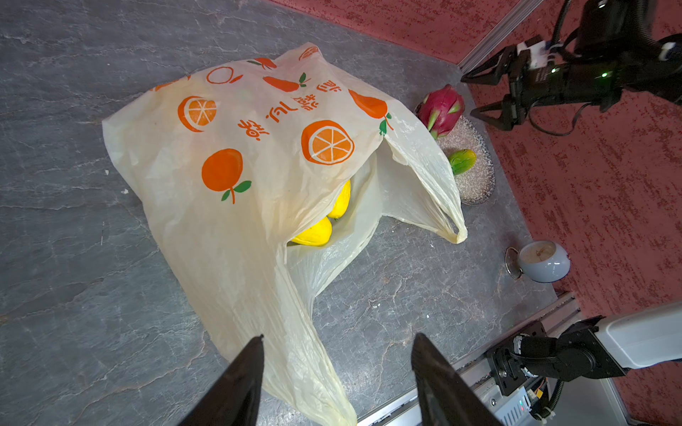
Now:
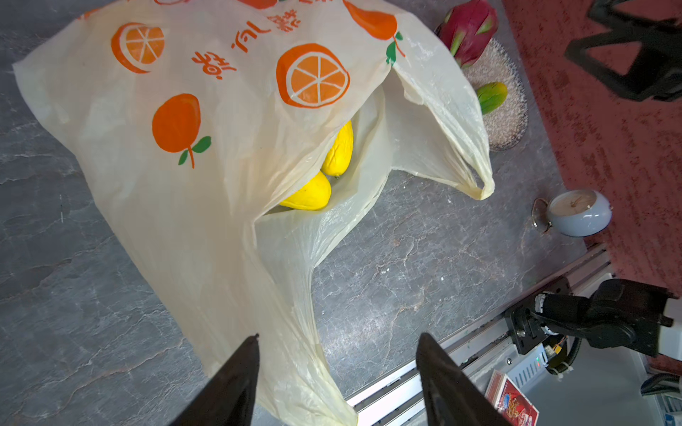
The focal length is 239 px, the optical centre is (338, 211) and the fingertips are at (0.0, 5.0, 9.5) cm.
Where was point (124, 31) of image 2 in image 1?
[188, 102]
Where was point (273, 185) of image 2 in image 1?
[300, 218]
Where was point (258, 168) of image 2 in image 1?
[287, 205]
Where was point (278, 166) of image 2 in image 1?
[303, 204]
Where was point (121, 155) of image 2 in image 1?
[175, 191]
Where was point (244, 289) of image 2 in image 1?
[272, 296]
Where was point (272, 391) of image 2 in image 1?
[292, 379]
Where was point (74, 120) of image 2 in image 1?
[142, 163]
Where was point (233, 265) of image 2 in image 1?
[265, 277]
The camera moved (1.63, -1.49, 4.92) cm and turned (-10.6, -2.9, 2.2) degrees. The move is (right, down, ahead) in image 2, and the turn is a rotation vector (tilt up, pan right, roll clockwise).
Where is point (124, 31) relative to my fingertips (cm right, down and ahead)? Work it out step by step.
Match in image 1: (188, 102)
Lens distortion: small
With the camera's turn undone = (188, 102) rotated by (10.6, 2.9, -2.2) degrees = (184, 54)
Shift in x = 184 − 124 = 60 px
Pixels from centre = 184 − 338 = -154 px
Depth = (focal length × move right − pixels from centre × move ahead) / shift = (239 × 1.63 − (-154) × 4.92) / 60 = (389.57 − (-757.68)) / 60 = 1147.25 / 60 = 19.1 cm
Right of the camera ≈ -17.1 cm
Down from the camera ≈ -13.5 cm
Offset = (right, down, depth) − fingertips = (-17.1, -13.5, 19.1) − (0.0, 5.0, 9.5) = (-17.1, -18.5, 9.6) cm
Is that point where the fingertips would close? no
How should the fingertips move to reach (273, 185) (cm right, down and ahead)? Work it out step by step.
Match in image 1: (300, 218)
Lens distortion: small
With the camera's turn undone = (300, 218) rotated by (10.6, 2.9, -2.2) degrees = (311, 175)
Shift in x = 311 − 273 = 38 px
Pixels from centre = 311 − 338 = -27 px
Depth = (focal length × move right − pixels from centre × move ahead) / shift = (239 × 1.63 − (-27) × 4.92) / 38 = (389.57 − (-132.84)) / 38 = 522.41 / 38 = 13.7 cm
Right of the camera = (x − centre x) × depth / focal length = (273 − 338) × 13.7 / 239 = -3.7 cm
Down from the camera = (y − centre y) × depth / focal length = (185 − 211) × 13.7 / 239 = -1.5 cm
Offset = (right, down, depth) − fingertips = (-3.7, -1.5, 13.7) − (0.0, 5.0, 9.5) = (-3.7, -6.5, 4.2) cm
Is that point where the fingertips would close? no
